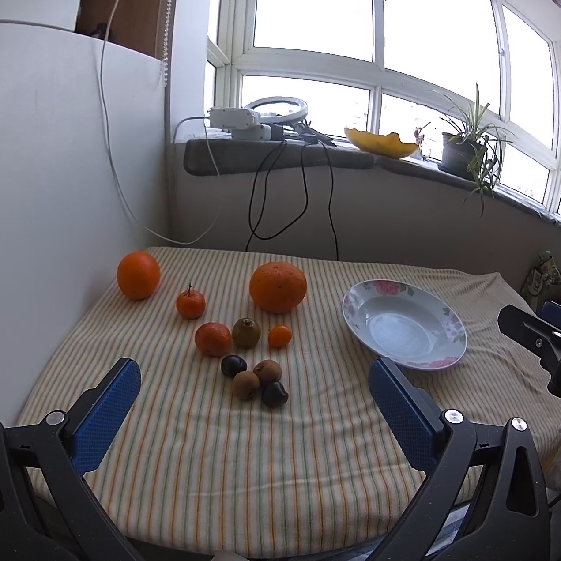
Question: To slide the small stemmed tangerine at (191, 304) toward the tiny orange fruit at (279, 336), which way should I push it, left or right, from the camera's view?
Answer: right

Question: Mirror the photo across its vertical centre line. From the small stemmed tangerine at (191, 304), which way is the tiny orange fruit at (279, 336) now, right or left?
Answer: left

